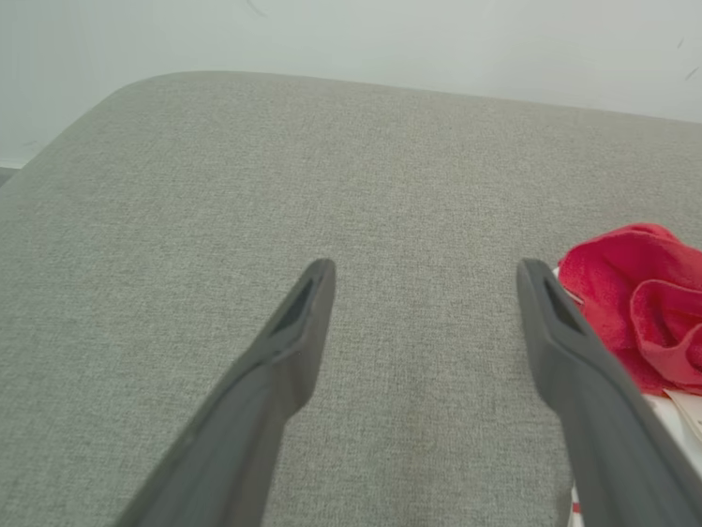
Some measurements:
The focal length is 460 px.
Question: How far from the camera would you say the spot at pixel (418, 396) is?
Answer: 20.6 cm

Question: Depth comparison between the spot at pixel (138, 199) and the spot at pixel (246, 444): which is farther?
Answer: the spot at pixel (138, 199)

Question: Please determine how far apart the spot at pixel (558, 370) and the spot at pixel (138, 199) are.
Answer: 29.2 cm

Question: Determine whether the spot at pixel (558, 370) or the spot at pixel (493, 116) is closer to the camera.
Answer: the spot at pixel (558, 370)

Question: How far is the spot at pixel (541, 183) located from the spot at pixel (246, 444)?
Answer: 28.5 cm

